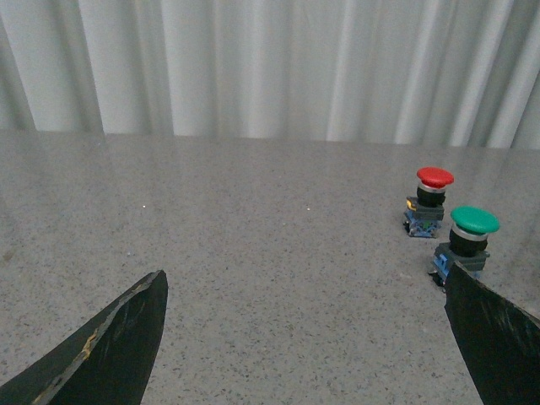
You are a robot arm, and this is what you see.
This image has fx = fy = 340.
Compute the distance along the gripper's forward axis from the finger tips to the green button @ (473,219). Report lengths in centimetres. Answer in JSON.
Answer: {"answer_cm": 16.1}
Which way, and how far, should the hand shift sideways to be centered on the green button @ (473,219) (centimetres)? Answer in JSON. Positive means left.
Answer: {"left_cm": -16.3}
